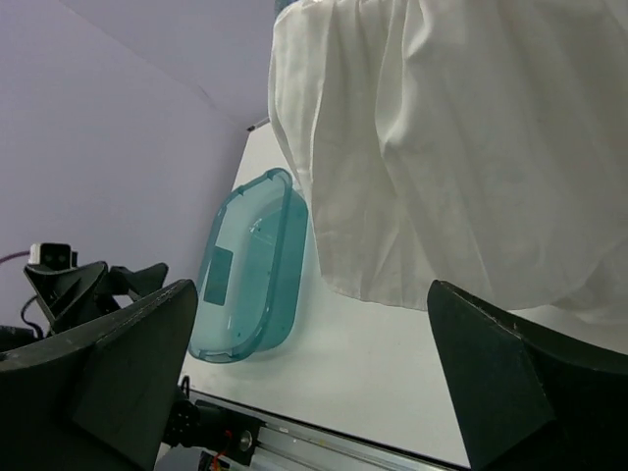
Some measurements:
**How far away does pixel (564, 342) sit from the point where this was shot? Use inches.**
3.2 inches

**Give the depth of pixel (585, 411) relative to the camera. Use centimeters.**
6.1 centimeters

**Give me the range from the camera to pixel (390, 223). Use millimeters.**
206 millimeters

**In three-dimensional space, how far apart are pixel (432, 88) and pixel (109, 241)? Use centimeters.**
88.1 centimeters

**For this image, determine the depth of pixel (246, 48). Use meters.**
0.898 meters

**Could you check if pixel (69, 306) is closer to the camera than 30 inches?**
yes

